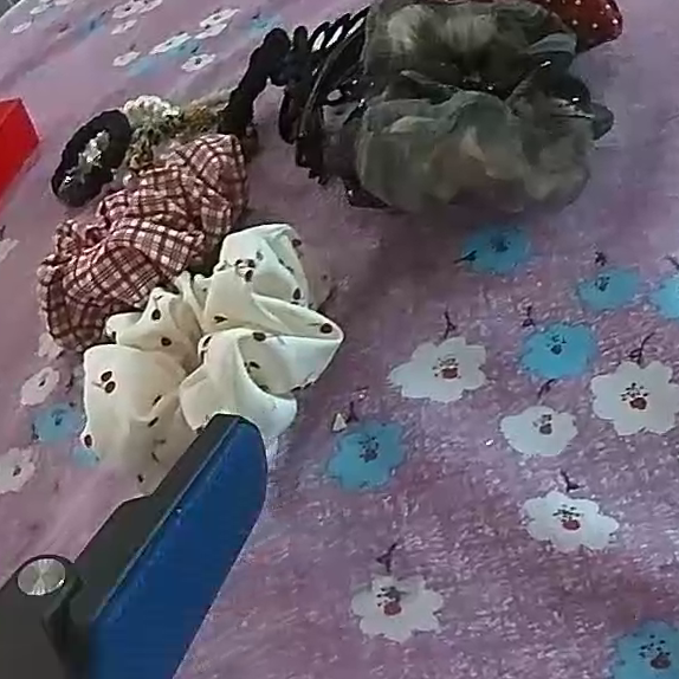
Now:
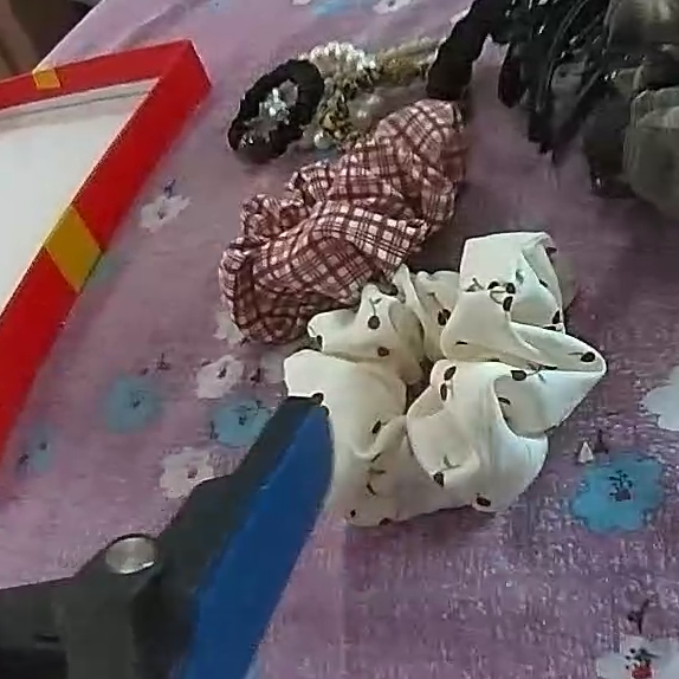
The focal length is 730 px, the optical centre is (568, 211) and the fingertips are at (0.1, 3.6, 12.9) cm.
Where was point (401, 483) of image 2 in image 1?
[180, 450]
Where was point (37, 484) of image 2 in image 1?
out of view
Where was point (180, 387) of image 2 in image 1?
[7, 399]
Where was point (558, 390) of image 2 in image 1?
[297, 353]
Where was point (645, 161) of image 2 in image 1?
[372, 164]
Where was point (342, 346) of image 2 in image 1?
[130, 337]
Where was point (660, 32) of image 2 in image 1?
[404, 61]
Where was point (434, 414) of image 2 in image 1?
[199, 382]
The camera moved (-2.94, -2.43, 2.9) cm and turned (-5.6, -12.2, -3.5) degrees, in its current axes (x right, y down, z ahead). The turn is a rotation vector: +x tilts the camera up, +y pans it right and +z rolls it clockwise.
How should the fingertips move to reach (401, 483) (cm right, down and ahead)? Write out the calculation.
Match in image 1: (180, 450)
Lens distortion: too large to triangulate
Depth ≈ 16.5 cm
Right of the camera ≈ -4.0 cm
Down from the camera ≈ 6.6 cm
Offset = (right, down, depth) − fingertips = (-4.0, 6.6, 16.5) − (0.1, 3.6, 12.9) = (-4.1, 3.0, 3.6) cm
Between the fingers? no
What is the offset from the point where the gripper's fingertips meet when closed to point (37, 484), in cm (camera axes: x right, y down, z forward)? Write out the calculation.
Match in image 1: out of view, so can't triangulate
Depth ≈ 19.5 cm
Right of the camera ≈ -18.9 cm
Down from the camera ≈ 9.7 cm
Offset = (right, down, depth) − fingertips = (-18.9, 9.7, 19.5) − (0.1, 3.6, 12.9) = (-19.0, 6.1, 6.6) cm
Between the fingers? no
